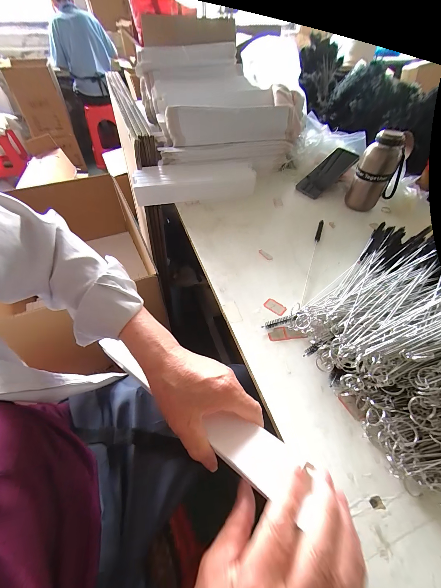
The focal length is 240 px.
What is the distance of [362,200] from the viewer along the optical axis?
560mm

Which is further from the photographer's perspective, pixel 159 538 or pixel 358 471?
pixel 159 538

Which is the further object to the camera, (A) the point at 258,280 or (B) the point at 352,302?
(A) the point at 258,280

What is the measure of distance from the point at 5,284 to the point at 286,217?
55.5 cm

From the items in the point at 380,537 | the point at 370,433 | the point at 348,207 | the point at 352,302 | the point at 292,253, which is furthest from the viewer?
the point at 348,207

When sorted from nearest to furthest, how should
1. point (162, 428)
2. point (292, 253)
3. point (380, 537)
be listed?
point (380, 537) → point (162, 428) → point (292, 253)

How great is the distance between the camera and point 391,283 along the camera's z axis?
361mm

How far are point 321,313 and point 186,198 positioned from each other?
0.449 metres

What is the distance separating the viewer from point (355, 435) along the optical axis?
28.4 cm

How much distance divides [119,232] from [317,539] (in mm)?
1161

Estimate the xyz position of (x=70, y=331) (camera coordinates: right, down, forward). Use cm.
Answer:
(-34.0, 8.6, 54.0)

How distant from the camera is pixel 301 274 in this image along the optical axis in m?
0.455

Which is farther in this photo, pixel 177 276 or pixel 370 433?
pixel 177 276

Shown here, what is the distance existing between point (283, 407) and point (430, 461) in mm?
152

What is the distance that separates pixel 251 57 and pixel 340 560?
0.998 m

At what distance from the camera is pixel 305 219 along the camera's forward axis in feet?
1.861

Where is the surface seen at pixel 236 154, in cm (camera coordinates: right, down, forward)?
(4.3, -38.2, 65.0)

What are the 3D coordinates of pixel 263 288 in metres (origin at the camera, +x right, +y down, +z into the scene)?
(0.079, -0.010, 0.435)

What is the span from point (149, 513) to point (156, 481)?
0.035 metres

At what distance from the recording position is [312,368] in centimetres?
33.5

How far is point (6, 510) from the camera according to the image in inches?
6.98

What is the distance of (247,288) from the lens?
1.434 feet

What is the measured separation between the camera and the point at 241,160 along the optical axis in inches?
26.15
